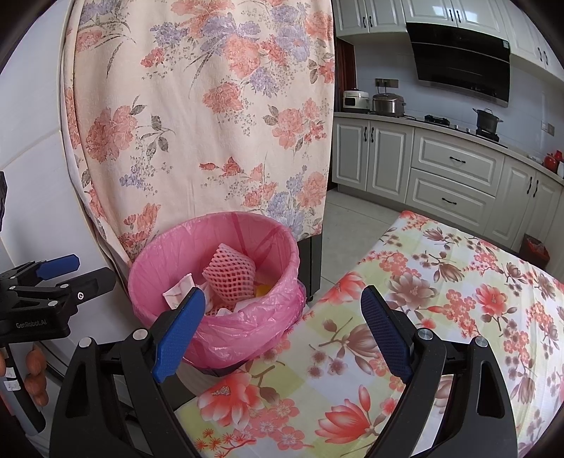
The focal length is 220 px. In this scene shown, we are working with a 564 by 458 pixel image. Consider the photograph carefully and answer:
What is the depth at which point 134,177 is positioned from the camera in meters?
0.301

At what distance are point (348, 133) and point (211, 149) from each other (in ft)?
5.348

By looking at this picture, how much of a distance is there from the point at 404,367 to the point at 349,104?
215.2cm

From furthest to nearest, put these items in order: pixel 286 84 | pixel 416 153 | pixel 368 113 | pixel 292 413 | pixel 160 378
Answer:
1. pixel 368 113
2. pixel 416 153
3. pixel 286 84
4. pixel 292 413
5. pixel 160 378

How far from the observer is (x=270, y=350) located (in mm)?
231

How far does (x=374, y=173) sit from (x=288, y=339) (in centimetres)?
176.6

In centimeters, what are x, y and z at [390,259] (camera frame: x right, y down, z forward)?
(18.6, 4.6, 34.4)

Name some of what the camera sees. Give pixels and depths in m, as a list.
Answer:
- pale cloth [352, 352]: 0.217 m
- table [440, 282]: 0.281 m

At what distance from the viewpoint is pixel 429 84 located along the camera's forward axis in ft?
4.253

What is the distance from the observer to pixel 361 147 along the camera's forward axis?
1.672 meters

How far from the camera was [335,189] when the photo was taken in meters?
2.162

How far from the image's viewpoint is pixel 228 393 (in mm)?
185

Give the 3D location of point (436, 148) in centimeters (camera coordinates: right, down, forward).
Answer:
(110.8, -61.2, 119.7)

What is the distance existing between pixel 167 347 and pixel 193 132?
0.412 metres

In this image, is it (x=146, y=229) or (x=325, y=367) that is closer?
(x=325, y=367)

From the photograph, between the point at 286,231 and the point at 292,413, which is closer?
the point at 292,413

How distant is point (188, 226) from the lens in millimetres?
353

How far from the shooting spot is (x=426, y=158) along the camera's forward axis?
50.94 inches
